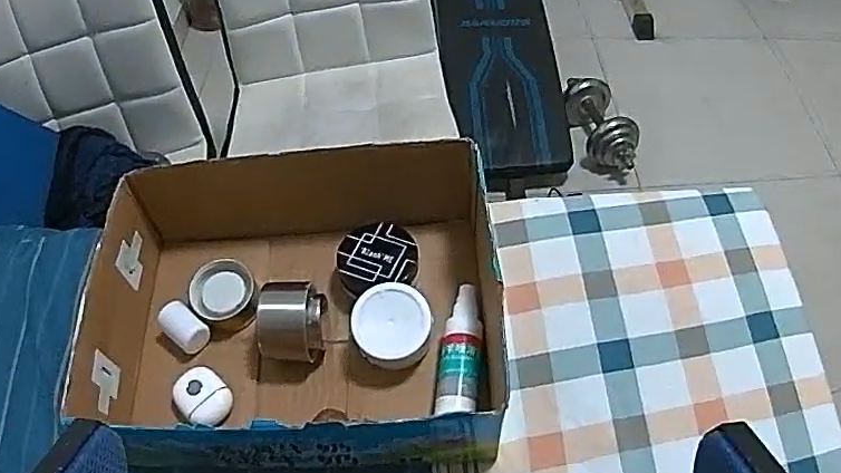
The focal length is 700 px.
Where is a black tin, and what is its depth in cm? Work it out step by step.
Pixel: (377, 257)
Edges: (334, 268), (417, 248)
Size in pixels = √((417 - 334)² + (268 - 248)²) = 85 px
True size ≈ 7.3 cm
Distance from the camera = focal length · true size / size in pixels = 700 · 7.3 / 85 = 60.1 cm
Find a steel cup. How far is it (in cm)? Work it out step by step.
Pixel: (288, 321)
Edges: (287, 362), (294, 281)
Size in pixels = √((294 - 287)² + (362 - 281)²) = 81 px
True size ≈ 6.6 cm
Distance from the camera = focal length · true size / size in pixels = 700 · 6.6 / 81 = 57.0 cm
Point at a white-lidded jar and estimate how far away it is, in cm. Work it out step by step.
Pixel: (388, 324)
Edges: (391, 283), (391, 369)
Size in pixels = 369 - 283 = 86 px
True size ≈ 7.0 cm
Distance from the camera = focal length · true size / size in pixels = 700 · 7.0 / 86 = 57.0 cm
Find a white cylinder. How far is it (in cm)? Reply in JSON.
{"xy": [182, 327], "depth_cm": 58.1}
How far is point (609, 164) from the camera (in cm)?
156.0
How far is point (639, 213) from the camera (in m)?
0.647
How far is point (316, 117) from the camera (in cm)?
120.0
